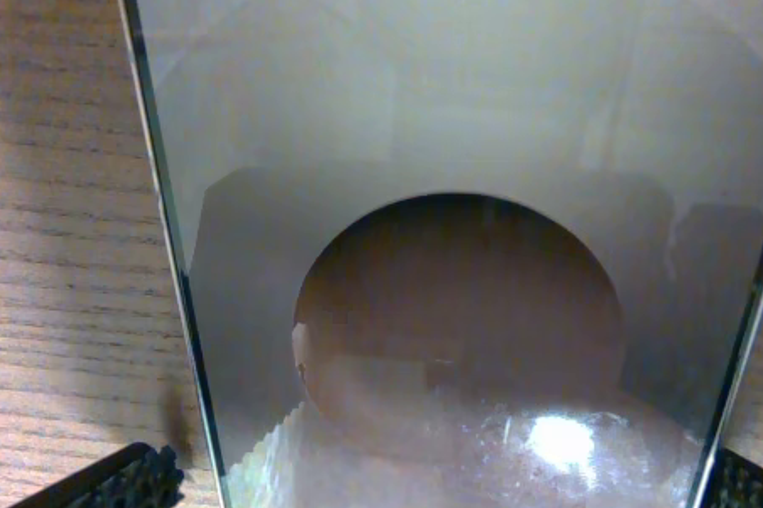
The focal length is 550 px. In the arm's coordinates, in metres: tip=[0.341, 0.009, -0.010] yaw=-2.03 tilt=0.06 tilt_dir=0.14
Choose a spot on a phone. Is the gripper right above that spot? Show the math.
Phone: pixel (481, 164)
Going straight down, the gripper lands at: (426, 477)
Error right in the image ≈ 0.007 m
Error up in the image ≈ 0.055 m
Image right, in the arm's axes = (cos(yaw), sin(yaw)) = (cos(-2.03), sin(-2.03)) = (-0.443, -0.896)
Image up, in the arm's axes = (-sin(yaw), cos(yaw)) = (0.896, -0.443)
Move = error right * image right + error up * image up = 0.007 * (-0.443, -0.896) + 0.055 * (0.896, -0.443) = (0.046, -0.031) m
Goal = tip + move = (0.341, 0.009) + (0.046, -0.031) = (0.387, -0.022) m
Distance to move = sqrt(0.046^2 + (-0.031)^2) = 0.055 m
Lined up (within 0.02 m)? 0.055 >= 0.02, so no
